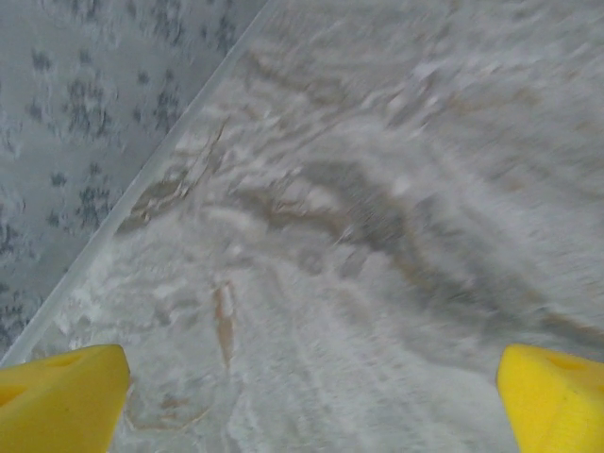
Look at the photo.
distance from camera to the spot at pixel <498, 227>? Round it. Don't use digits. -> eight inches
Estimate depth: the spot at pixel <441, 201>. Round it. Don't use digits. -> nine inches
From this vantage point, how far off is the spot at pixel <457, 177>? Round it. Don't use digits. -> nine inches
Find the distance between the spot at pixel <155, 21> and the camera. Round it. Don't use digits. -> thirteen inches
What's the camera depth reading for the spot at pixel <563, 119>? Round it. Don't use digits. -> nine inches
